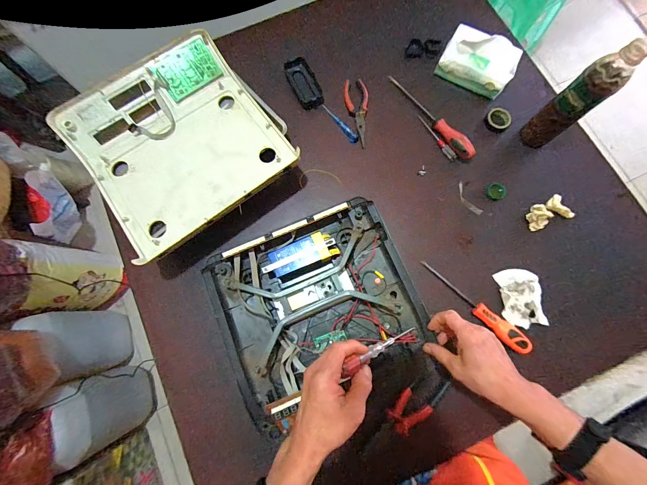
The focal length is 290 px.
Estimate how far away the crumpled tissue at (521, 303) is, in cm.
53.3
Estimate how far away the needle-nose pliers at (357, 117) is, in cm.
62.1
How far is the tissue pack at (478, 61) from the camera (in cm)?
60.9
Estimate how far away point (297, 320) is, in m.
0.476
